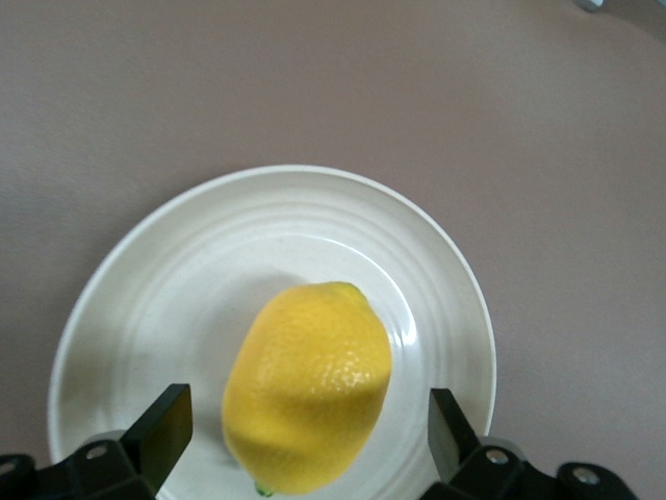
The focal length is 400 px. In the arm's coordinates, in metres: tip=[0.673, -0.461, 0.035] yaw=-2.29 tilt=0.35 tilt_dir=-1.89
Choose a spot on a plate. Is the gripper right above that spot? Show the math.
Plate: pixel (162, 317)
Going straight down, the gripper lands at: (310, 407)
Error right in the picture ≈ -0.059 m
Error up in the picture ≈ 0.036 m
Picture right, in the arm's axes = (cos(yaw), sin(yaw)) = (cos(-2.29), sin(-2.29)) = (-0.659, -0.752)
Picture up, in the arm's axes = (-sin(yaw), cos(yaw)) = (0.752, -0.659)
Move = error right × picture right + error up × picture up = -0.059 × (-0.659, -0.752) + 0.036 × (0.752, -0.659) = (0.066, 0.021) m
Goal = tip + move = (0.673, -0.461) + (0.066, 0.021) = (0.739, -0.440) m
Length of the move = √(0.066² + 0.021²) = 0.069 m
Lined up (within 0.02 m)? 0.069 ≥ 0.02, so no
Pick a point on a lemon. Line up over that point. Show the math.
Lemon: pixel (308, 382)
Going straight down, the gripper lands at: (310, 407)
Error right in the picture ≈ -0.007 m
Error up in the picture ≈ 0.017 m
Picture right, in the arm's axes = (cos(yaw), sin(yaw)) = (cos(-2.29), sin(-2.29)) = (-0.659, -0.752)
Picture up, in the arm's axes = (-sin(yaw), cos(yaw)) = (0.752, -0.659)
Move = error right × picture right + error up × picture up = -0.007 × (-0.659, -0.752) + 0.017 × (0.752, -0.659) = (0.017, -0.006) m
Goal = tip + move = (0.673, -0.461) + (0.017, -0.006) = (0.690, -0.467) m
Length of the move = √(0.017² + (-0.006)²) = 0.018 m
Lined up to begin with (within 0.02 m)? 0.018 < 0.02, so yes
